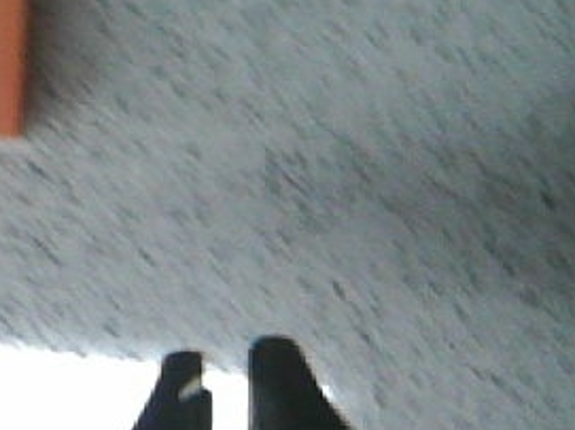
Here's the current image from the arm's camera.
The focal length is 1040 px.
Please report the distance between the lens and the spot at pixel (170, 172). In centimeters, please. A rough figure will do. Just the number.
29
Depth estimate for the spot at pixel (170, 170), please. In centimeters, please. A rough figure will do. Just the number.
29
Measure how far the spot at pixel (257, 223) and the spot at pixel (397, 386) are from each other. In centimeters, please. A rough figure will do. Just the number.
6
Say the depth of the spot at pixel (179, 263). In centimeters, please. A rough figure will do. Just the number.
29
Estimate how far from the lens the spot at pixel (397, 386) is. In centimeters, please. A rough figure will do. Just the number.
28
